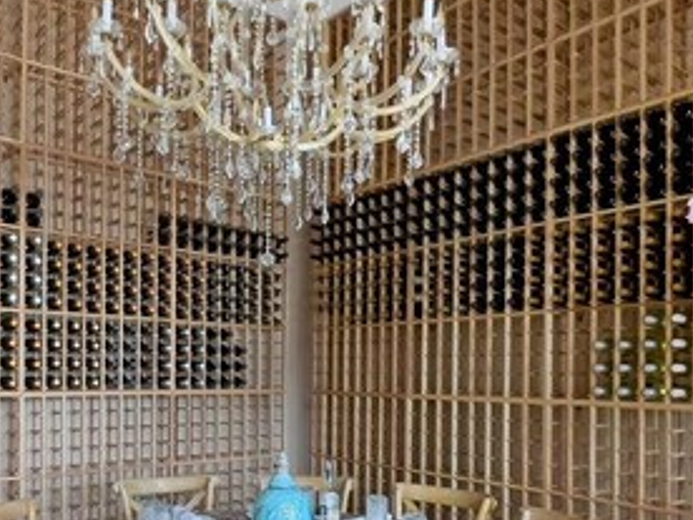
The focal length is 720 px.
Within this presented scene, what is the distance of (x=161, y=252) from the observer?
4216 mm

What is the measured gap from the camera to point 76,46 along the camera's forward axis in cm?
412

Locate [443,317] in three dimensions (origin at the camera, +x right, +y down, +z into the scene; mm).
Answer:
(521, 347, 4008)

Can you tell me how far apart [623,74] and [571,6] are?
0.45 meters

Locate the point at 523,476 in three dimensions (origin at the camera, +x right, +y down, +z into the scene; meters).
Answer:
(0.87, 1.09, 3.52)

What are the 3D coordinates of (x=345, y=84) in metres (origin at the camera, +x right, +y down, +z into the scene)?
(-0.02, -0.53, 2.37)

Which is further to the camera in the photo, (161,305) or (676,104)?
(161,305)

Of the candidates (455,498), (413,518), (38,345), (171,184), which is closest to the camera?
(413,518)

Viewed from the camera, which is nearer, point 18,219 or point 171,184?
point 18,219

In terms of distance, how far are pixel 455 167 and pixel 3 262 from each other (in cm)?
245

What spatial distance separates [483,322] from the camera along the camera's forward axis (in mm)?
3909

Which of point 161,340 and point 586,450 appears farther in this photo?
point 161,340

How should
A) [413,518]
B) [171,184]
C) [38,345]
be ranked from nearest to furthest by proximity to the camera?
[413,518], [38,345], [171,184]

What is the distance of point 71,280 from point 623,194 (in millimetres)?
2773

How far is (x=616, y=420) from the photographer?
126 inches

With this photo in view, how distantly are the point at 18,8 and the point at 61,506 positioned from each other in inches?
105

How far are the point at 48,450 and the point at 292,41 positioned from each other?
2.61 metres

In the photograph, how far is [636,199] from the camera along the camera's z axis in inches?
129

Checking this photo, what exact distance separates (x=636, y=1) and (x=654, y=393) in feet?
5.64

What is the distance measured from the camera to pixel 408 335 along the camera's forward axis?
4228mm

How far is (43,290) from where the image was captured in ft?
12.0

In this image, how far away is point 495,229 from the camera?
3.82 metres

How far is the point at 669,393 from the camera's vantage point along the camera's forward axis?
3.02m
